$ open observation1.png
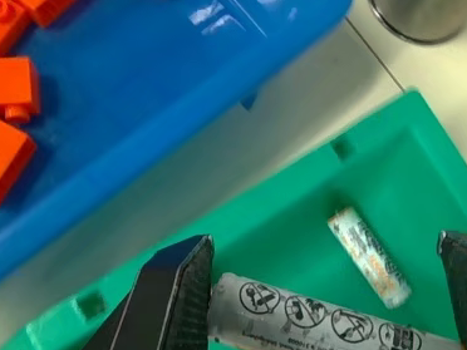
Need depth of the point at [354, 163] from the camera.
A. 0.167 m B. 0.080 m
A. 0.167 m
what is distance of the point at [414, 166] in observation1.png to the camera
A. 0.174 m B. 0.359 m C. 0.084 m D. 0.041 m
A. 0.174 m
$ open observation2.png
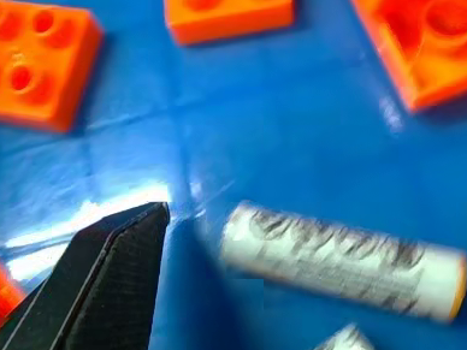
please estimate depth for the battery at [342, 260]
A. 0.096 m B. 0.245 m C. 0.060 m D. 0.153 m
A. 0.096 m
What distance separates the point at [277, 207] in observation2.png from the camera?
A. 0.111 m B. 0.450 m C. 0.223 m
A. 0.111 m
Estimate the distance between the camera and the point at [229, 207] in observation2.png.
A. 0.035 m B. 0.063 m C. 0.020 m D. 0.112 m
D. 0.112 m
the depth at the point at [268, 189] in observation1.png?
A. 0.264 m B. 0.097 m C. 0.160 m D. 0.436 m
C. 0.160 m
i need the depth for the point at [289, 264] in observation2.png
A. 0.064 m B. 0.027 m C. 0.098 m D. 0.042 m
C. 0.098 m
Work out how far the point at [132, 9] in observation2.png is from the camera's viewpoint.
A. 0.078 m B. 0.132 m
B. 0.132 m
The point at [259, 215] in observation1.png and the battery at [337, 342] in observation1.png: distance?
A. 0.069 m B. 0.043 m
A. 0.069 m
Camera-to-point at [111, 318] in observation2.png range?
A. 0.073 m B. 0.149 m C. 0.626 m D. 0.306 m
A. 0.073 m
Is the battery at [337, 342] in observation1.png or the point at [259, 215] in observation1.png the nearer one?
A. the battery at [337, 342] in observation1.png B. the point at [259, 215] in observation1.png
A. the battery at [337, 342] in observation1.png
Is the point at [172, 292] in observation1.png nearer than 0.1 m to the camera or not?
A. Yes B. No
A. Yes
